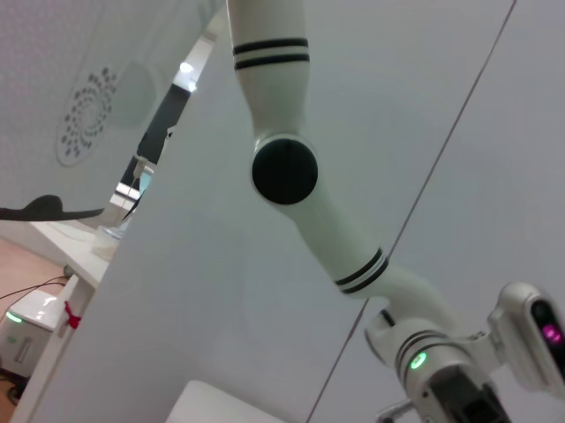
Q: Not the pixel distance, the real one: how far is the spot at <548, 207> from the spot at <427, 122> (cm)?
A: roughly 23.4 centimeters
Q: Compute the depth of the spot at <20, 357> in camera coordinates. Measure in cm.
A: roughly 167.6 centimeters
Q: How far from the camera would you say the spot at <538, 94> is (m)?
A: roughly 0.835 meters
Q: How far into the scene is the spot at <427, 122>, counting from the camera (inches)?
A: roughly 32.8 inches
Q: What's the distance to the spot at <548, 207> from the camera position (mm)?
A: roughly 848 millimeters
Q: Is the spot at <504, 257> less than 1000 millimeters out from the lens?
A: yes
